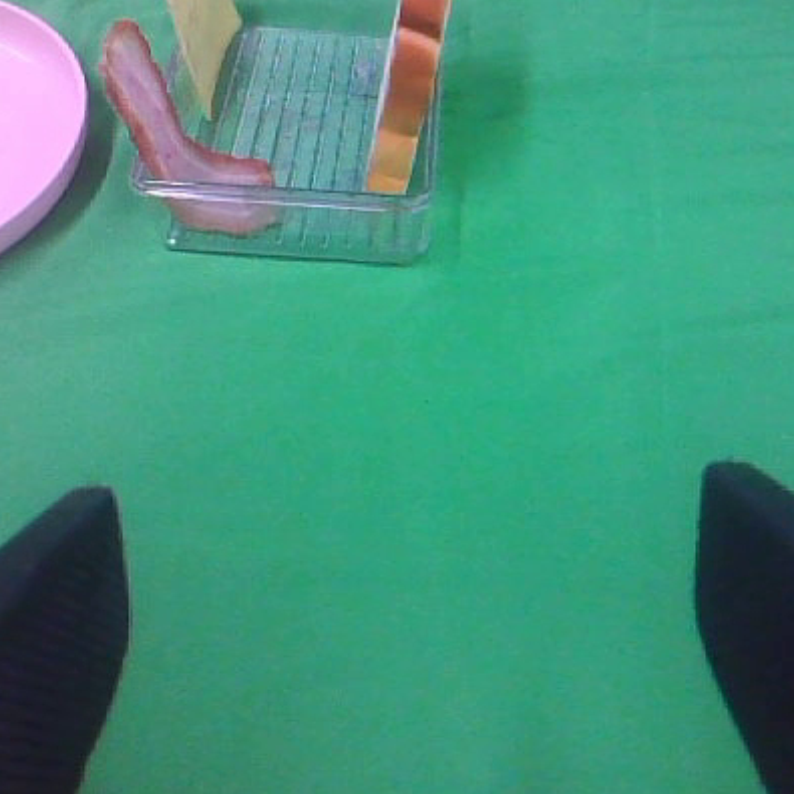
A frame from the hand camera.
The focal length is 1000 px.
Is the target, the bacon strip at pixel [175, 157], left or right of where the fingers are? left
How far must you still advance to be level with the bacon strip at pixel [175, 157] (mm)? 346mm
